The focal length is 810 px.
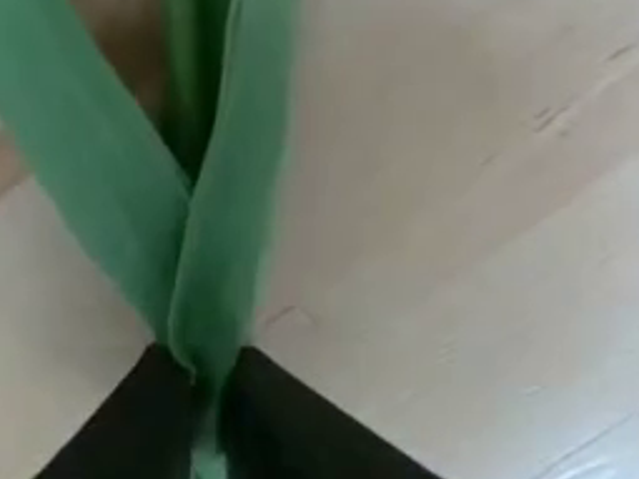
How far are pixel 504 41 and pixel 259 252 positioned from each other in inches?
1.47

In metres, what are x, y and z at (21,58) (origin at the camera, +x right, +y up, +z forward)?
(-0.034, 0.021, 0.088)

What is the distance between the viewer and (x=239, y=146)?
9.6cm

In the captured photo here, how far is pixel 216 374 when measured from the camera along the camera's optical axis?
9.8 centimetres

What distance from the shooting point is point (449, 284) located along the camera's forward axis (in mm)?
108

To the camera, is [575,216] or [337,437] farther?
[575,216]

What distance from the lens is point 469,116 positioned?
0.335ft

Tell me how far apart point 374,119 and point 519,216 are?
22 millimetres

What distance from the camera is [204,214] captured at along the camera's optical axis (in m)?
0.097

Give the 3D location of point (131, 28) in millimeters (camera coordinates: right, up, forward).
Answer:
(-22, 24, 92)

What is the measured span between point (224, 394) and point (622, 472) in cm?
6.0

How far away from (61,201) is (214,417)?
0.104ft

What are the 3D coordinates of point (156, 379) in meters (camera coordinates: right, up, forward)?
(-0.018, -0.016, 0.091)

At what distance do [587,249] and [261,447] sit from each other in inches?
2.06

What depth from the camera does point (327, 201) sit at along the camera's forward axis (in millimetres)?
102

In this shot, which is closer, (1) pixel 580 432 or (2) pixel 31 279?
(2) pixel 31 279

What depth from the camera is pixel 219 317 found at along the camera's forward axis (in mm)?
101

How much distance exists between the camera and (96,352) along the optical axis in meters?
0.102

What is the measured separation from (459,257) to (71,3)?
0.056 metres

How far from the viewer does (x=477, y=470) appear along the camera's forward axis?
0.384 ft
